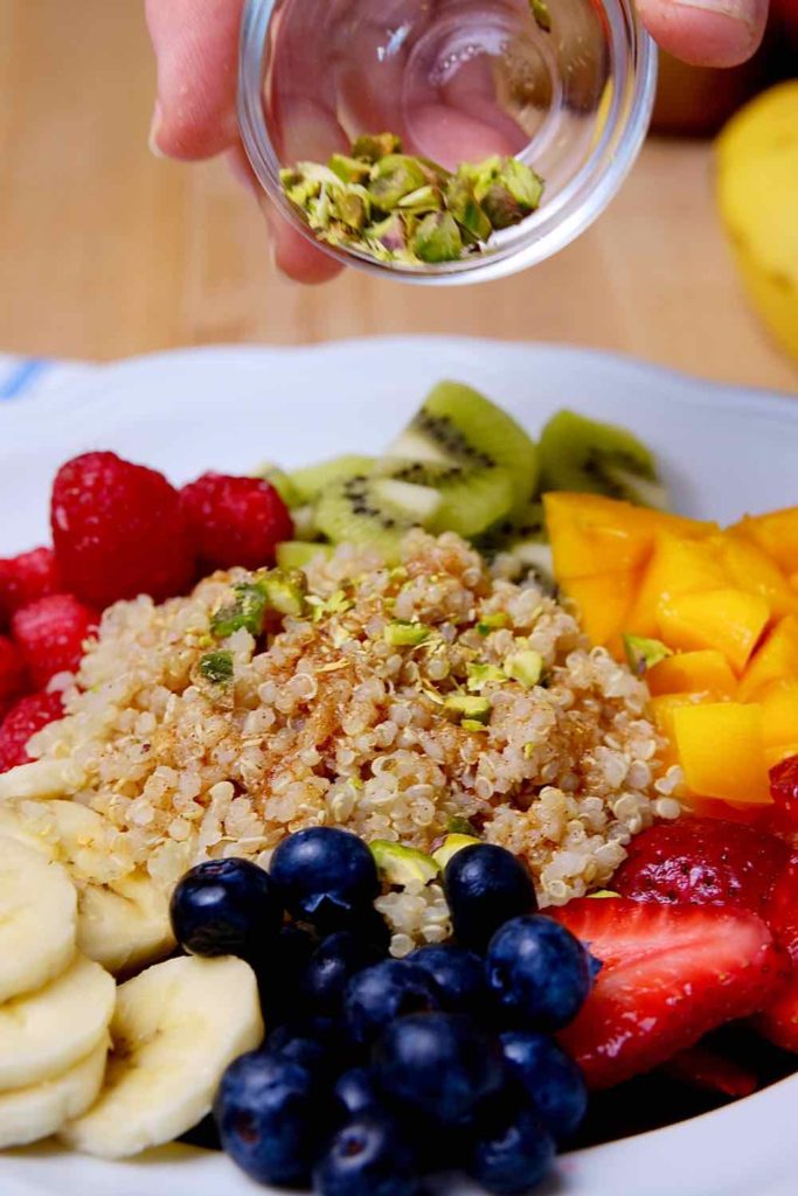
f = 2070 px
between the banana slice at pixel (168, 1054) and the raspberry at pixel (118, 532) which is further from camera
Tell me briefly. That's the raspberry.
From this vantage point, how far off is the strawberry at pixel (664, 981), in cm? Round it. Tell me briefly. 25cm or so.
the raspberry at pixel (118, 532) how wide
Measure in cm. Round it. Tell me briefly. The raspberry at pixel (118, 532): about 2cm.
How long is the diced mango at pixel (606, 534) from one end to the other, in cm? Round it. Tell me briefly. My estimate is 3cm.
